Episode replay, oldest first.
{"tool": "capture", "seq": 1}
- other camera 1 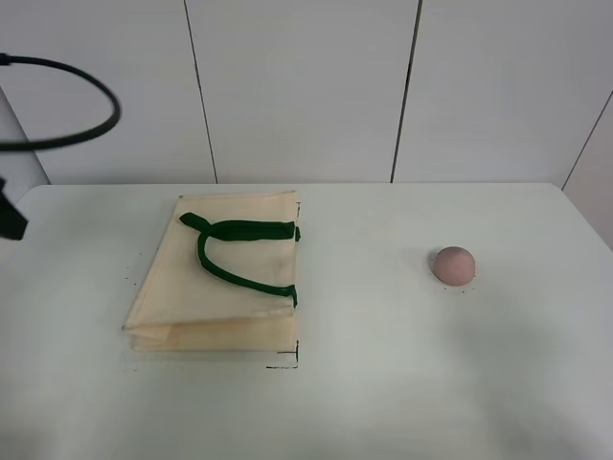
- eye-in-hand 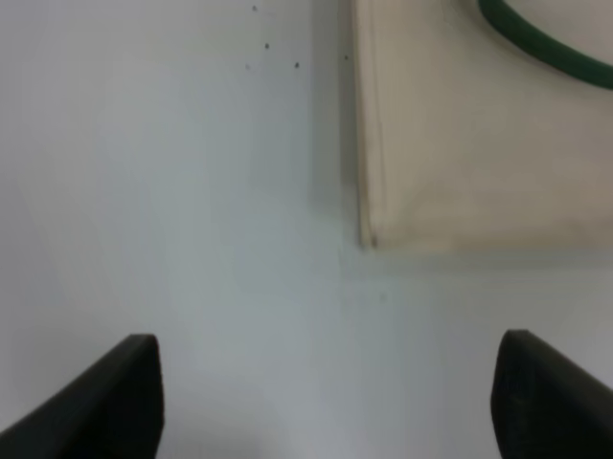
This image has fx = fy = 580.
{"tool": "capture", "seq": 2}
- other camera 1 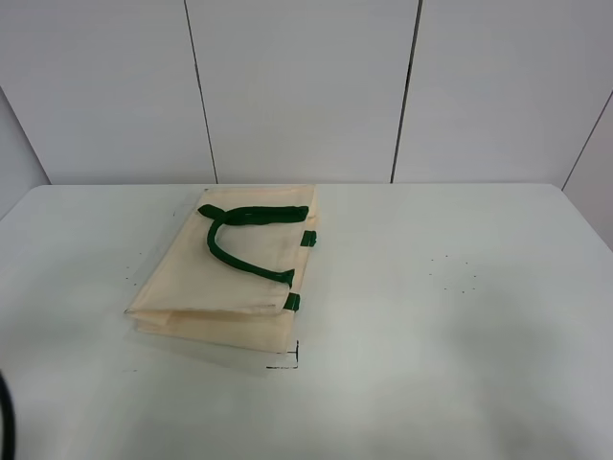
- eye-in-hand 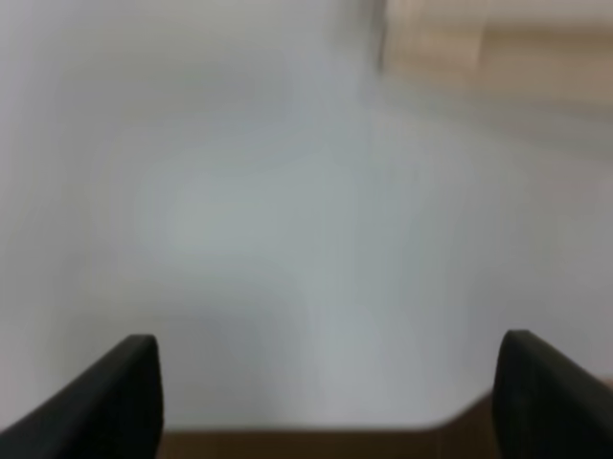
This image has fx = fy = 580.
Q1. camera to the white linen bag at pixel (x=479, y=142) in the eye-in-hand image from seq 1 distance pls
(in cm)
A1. Close to 37.8 cm.

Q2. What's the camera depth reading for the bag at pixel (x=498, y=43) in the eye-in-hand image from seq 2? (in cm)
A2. Estimated at 33.0 cm.

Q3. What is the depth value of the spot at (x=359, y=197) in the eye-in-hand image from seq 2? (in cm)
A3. It's roughly 33.9 cm from the lens.

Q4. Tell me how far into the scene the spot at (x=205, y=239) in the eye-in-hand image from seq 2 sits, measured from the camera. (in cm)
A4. It's 33.4 cm away.

